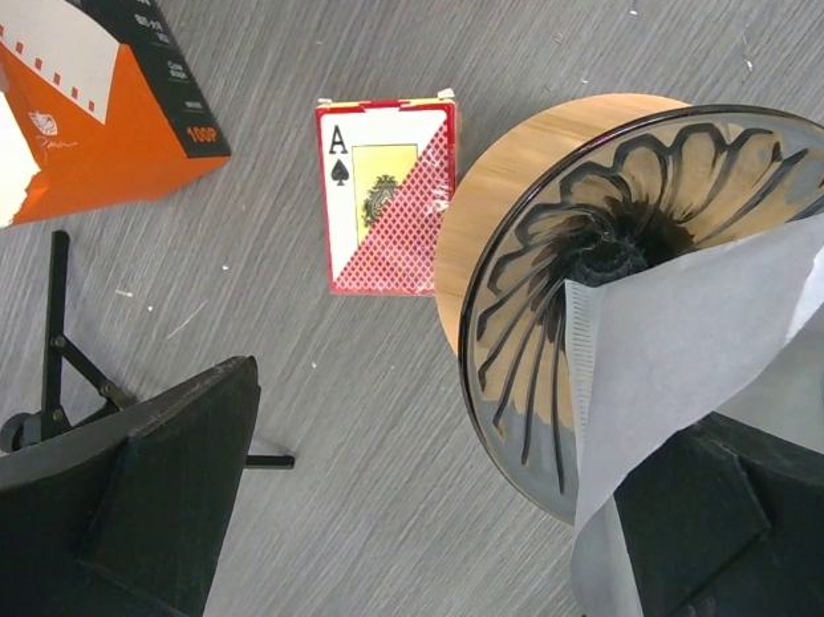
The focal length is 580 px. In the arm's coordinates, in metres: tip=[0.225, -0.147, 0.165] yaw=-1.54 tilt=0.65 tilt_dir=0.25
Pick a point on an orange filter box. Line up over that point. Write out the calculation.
Orange filter box: at (97, 126)
Going straight down, the gripper lands at: (454, 311)
Gap right in the picture ~ -0.131 m
Gap up in the picture ~ 0.065 m
Picture right, in the arm's axes = (cos(yaw), sin(yaw)) = (cos(-1.54), sin(-1.54)) = (0.031, -1.000)
Picture up, in the arm's axes = (-sin(yaw), cos(yaw)) = (1.000, 0.031)
Move = gap right * picture right + gap up * picture up = -0.131 * (0.031, -1.000) + 0.065 * (1.000, 0.031) = (0.061, 0.133) m
Goal = tip + move = (0.225, -0.147) + (0.061, 0.133) = (0.286, -0.014) m
Distance to move = sqrt(0.061**2 + 0.133**2) = 0.146 m
Lined up to begin with (within 0.02 m)? 0.146 >= 0.02, so no
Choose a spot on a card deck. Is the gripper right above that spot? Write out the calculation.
Card deck: at (386, 193)
Going straight down, the gripper lands at: (454, 311)
Gap right in the picture ~ -0.042 m
Gap up in the picture ~ 0.038 m
Picture right, in the arm's axes = (cos(yaw), sin(yaw)) = (cos(-1.54), sin(-1.54)) = (0.031, -1.000)
Picture up, in the arm's axes = (-sin(yaw), cos(yaw)) = (1.000, 0.031)
Move = gap right * picture right + gap up * picture up = -0.042 * (0.031, -1.000) + 0.038 * (1.000, 0.031) = (0.037, 0.043) m
Goal = tip + move = (0.225, -0.147) + (0.037, 0.043) = (0.262, -0.104) m
Distance to move = sqrt(0.037**2 + 0.043**2) = 0.057 m
Lined up (within 0.02 m)? 0.057 >= 0.02, so no
